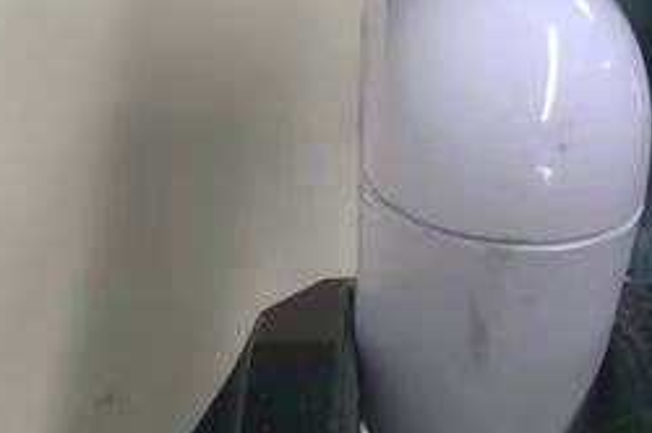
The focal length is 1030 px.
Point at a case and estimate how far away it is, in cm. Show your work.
Position in the image: (499, 165)
Endpoints: (361, 182), (645, 189)
Size in the image = sqrt((645 - 361)**2 + (189 - 182)**2) = 284 px
True size ~ 2.0 cm
Depth = focal length * true size / size in the image = 1030 * 2.0 / 284 = 7.3 cm
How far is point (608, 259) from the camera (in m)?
0.072
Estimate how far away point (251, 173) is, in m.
0.280
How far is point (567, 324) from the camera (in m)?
0.072
